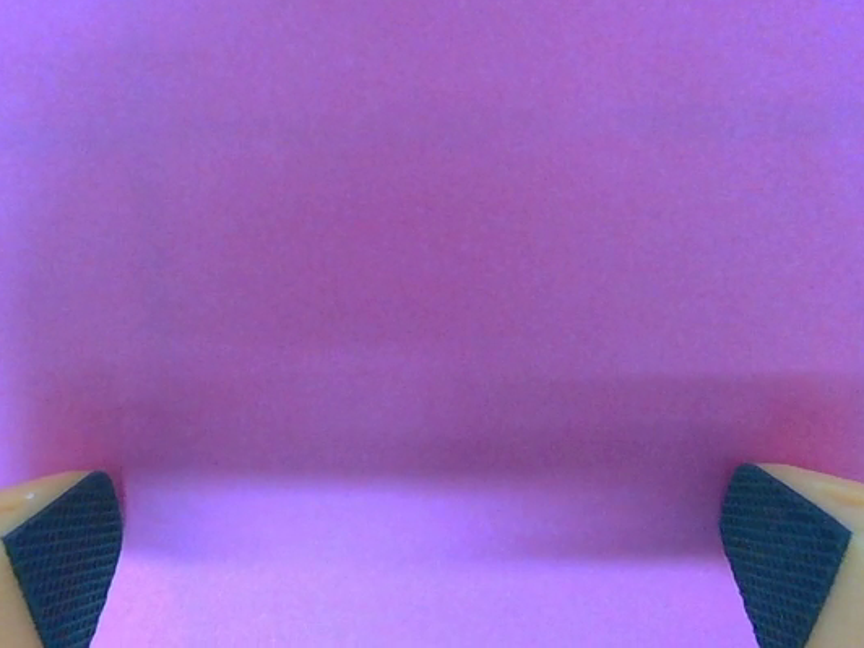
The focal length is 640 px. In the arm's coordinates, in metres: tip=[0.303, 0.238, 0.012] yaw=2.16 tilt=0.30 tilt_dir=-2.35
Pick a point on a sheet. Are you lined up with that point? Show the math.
Sheet: pixel (423, 194)
Going straight down, the gripper lands at: (420, 491)
Error right in the picture ≈ 0.001 m
Error up in the picture ≈ 0.045 m
Picture right, in the arm's axes = (cos(yaw), sin(yaw)) = (cos(2.16), sin(2.16)) = (-0.556, 0.831)
Picture up, in the arm's axes = (-sin(yaw), cos(yaw)) = (-0.831, -0.556)
Move = error right * picture right + error up * picture up = 0.001 * (-0.556, 0.831) + 0.045 * (-0.831, -0.556) = (-0.038, -0.024) m
New position = tip + move = (0.303, 0.238) + (-0.038, -0.024) = (0.265, 0.214) m
Distance to move = sqrt((-0.038)^2 + (-0.024)^2) = 0.045 m
Lined up (within 0.02 m)? 0.045 >= 0.02, so no
